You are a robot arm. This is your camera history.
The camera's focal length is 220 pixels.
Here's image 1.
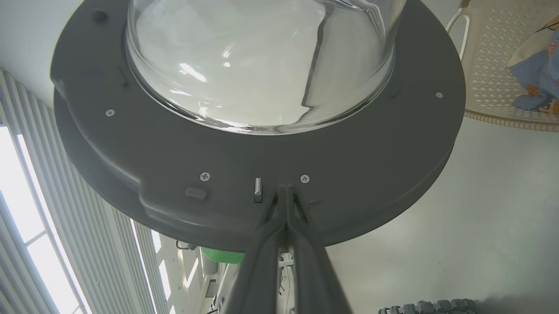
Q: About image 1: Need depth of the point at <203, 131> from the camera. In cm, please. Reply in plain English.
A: Estimated at 12.2 centimeters.
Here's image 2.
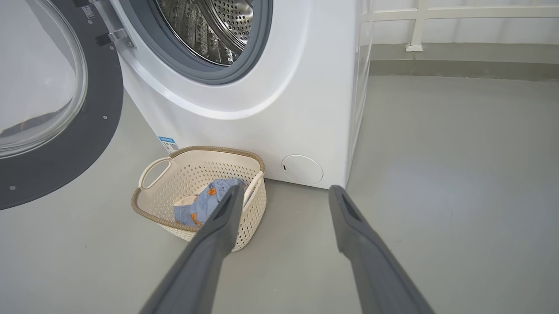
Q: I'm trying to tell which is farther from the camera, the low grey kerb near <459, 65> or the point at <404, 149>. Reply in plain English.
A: It's the low grey kerb near <459, 65>.
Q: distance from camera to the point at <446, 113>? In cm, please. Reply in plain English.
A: About 71.1 centimeters.
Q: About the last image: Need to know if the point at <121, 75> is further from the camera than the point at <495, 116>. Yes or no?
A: No
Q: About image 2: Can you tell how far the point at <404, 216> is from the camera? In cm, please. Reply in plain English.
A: Approximately 46.8 centimeters.
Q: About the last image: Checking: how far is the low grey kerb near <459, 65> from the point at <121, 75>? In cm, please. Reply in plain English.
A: Roughly 115.8 centimeters.
